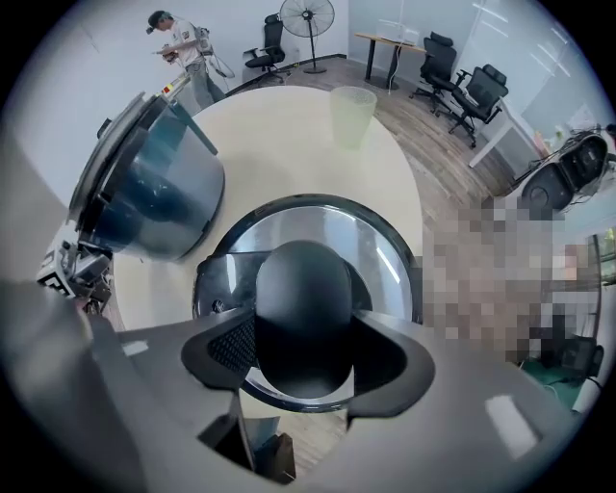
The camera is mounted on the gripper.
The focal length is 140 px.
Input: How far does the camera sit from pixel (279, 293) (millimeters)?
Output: 91mm
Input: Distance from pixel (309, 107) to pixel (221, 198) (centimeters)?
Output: 33.3cm
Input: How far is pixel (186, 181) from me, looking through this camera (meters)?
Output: 0.158m
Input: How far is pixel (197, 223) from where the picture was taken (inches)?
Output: 8.0in
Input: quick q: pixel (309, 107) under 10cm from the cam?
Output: no
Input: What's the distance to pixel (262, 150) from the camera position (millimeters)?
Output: 284mm
